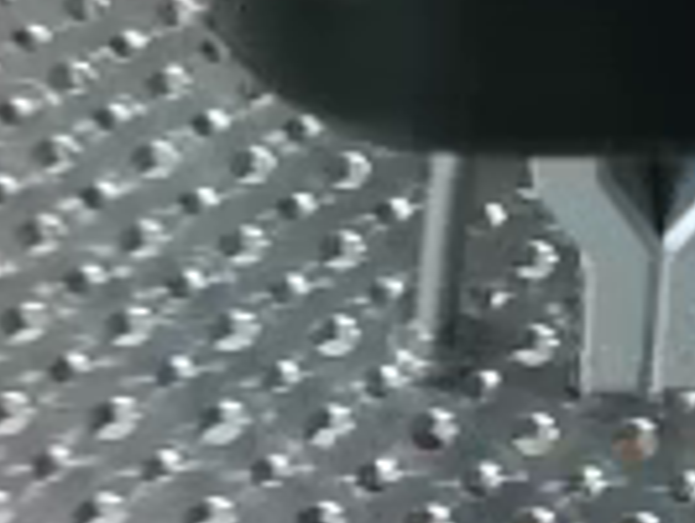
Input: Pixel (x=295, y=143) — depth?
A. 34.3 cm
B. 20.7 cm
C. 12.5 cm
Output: A
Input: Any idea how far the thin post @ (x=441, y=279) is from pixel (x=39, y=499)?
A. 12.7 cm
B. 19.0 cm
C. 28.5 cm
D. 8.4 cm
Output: D
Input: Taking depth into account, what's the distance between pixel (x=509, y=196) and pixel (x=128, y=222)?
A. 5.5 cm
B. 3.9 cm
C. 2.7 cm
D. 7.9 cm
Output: D
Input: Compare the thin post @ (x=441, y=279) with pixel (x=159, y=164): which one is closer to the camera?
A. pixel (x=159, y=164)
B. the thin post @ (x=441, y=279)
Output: B
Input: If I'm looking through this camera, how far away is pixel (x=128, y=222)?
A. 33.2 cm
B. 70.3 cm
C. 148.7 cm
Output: A
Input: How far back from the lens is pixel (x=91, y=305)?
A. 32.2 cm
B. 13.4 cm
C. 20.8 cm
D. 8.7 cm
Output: A
